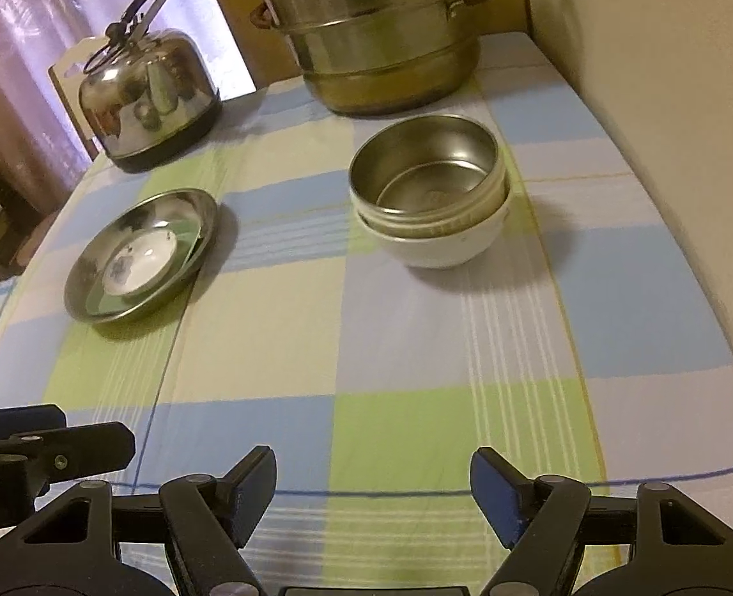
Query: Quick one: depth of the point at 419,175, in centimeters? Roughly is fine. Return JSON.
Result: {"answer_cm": 39}
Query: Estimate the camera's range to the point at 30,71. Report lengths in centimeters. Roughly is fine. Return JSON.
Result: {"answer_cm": 144}
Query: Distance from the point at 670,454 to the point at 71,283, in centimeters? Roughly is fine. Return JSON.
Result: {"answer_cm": 61}
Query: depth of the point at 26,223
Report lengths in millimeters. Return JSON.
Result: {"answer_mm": 2040}
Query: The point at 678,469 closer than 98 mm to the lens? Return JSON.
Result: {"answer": false}
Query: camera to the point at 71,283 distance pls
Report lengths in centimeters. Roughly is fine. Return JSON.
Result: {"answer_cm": 49}
